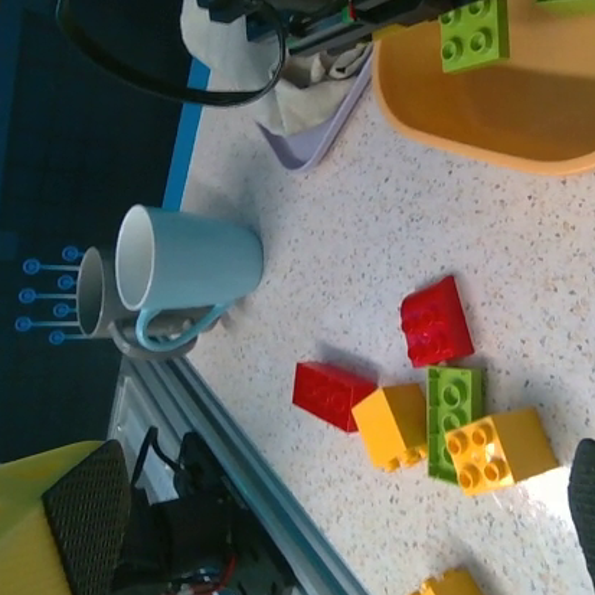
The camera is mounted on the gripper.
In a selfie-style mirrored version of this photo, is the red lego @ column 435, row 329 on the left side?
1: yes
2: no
1
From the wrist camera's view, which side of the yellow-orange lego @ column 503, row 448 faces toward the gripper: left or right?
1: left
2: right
1
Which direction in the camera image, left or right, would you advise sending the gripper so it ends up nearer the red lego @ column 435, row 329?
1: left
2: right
2
